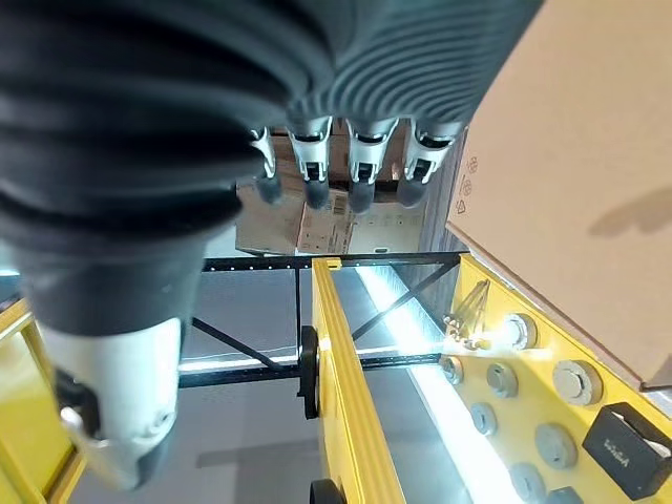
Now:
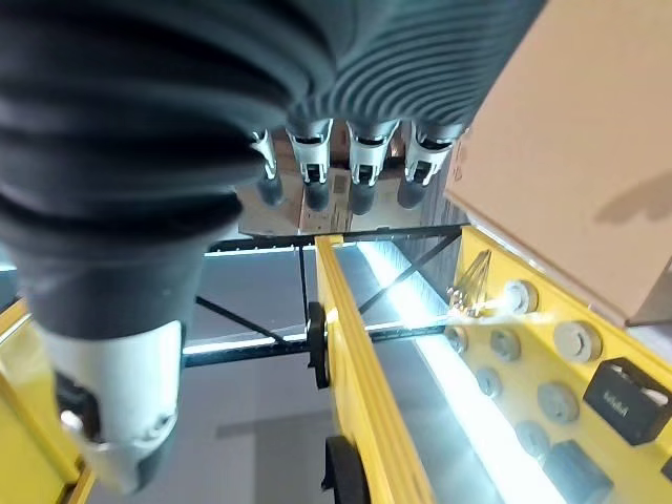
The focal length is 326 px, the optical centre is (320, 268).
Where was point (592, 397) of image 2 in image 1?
[592, 443]
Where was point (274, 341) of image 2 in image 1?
[264, 364]
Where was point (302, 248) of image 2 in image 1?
[299, 270]
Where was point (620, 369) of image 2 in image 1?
[621, 416]
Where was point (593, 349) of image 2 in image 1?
[594, 391]
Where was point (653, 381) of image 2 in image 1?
[656, 431]
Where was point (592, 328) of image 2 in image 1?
[593, 369]
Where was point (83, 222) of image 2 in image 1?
on the gripper
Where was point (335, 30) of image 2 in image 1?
on the gripper
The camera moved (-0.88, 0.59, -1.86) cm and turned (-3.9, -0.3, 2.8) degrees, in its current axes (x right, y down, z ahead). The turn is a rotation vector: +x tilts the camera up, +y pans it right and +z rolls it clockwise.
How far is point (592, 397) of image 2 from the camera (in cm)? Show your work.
Same point in image 1: (592, 443)
Lens distortion: small
With the camera's turn undone = (592, 443) rotated by (3.9, 0.3, -2.8) degrees = (594, 403)
Disparity in y = 403 − 397 = 6 px, too small to triangulate
Depth by eye ≈ 61.8 cm
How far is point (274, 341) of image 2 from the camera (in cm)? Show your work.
Same point in image 1: (264, 364)
Lens distortion: small
With the camera's turn undone = (264, 364) rotated by (3.9, 0.3, -2.8) degrees = (271, 343)
Disparity in x = 271 − 274 = -3 px, too small to triangulate
Depth by eye ≈ 118.5 cm
